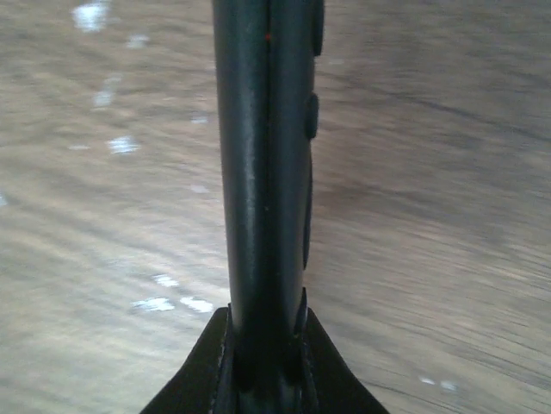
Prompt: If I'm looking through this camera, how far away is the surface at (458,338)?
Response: About 13.0cm from the camera.

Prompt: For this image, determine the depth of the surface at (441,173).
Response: About 11.4cm.

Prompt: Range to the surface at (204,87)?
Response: Around 11.5cm.

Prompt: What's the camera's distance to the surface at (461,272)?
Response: It's 12.3cm away.

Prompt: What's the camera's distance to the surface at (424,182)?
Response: Maybe 11.5cm.

